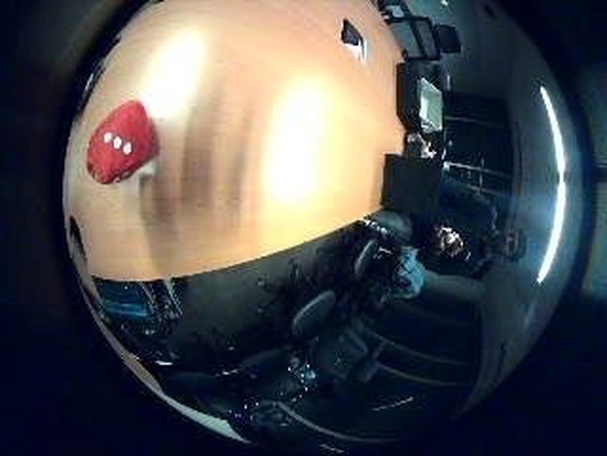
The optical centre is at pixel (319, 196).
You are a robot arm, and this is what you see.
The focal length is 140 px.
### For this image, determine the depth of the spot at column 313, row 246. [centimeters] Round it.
I'd estimate 163 centimeters.

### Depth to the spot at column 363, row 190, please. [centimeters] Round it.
Estimated at 56 centimeters.

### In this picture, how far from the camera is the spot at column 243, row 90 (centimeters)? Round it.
The depth is 18 centimeters.

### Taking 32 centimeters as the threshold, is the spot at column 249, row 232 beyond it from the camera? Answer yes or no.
No

